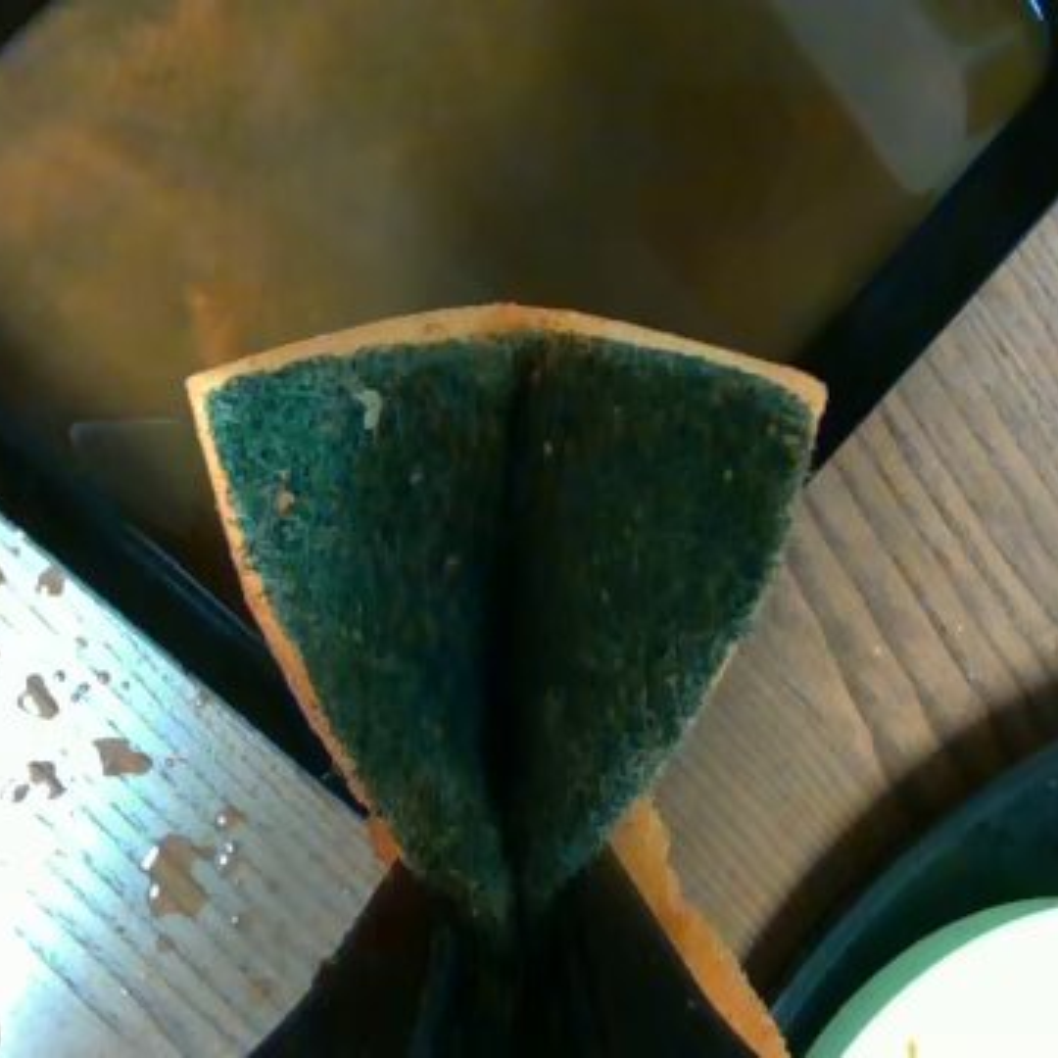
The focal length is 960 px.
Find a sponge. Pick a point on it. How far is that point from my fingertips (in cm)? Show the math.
Where the fingertips would meet: pixel (495, 868), depth ~ 9.5 cm
Sponge: pixel (506, 474), depth ~ 7.9 cm
Ahead = object depth - fingertip depth = 7.9 - 9.5 = -1.6 cm
Right of the fingertips ~ 0.1 cm
Down from the fingertips ~ -3.8 cm
Straight-line distance = sqrt(ahead**2 + right**2 + down**2) = sqrt((-1.6)**2 + 0.1**2 + (-3.8)**2) = 4.1 cm
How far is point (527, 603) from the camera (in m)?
0.077
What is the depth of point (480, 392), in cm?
7.8
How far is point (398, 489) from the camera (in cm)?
7.5
